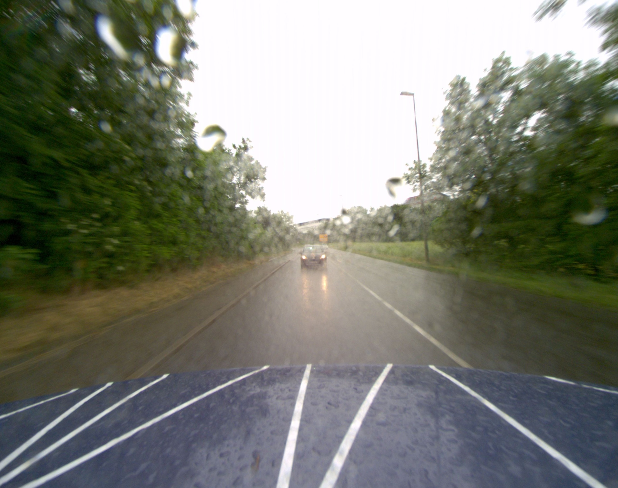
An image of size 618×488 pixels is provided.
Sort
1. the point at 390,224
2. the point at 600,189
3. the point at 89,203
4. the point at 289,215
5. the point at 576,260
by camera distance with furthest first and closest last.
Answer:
the point at 289,215
the point at 390,224
the point at 600,189
the point at 576,260
the point at 89,203

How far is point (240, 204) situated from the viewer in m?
20.4

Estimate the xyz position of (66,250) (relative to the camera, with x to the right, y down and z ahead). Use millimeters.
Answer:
(-5443, 147, 5378)

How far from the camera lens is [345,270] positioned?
44.6ft

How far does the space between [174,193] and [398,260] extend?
14136mm

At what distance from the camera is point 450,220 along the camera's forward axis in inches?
502

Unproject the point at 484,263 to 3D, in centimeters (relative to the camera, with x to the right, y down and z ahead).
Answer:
(771, 87, 1047)

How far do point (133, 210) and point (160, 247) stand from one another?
1897mm

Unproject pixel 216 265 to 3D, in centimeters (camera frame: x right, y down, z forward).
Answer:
(-513, 118, 1328)

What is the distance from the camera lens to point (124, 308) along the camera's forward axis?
6.14 m

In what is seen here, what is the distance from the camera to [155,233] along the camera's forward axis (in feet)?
26.3

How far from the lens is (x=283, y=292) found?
8.39 m

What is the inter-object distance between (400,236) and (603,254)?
51707 millimetres

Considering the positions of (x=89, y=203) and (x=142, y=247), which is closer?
(x=89, y=203)

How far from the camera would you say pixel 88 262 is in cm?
606

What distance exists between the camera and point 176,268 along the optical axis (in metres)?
9.58

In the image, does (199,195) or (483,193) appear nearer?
(199,195)

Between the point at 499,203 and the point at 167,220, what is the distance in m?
13.8

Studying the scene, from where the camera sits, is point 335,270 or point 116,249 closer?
point 116,249

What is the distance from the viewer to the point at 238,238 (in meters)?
17.9

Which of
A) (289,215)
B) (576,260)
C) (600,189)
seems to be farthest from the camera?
(289,215)

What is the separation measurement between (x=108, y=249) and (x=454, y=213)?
43.9 feet

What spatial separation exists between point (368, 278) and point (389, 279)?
94 cm
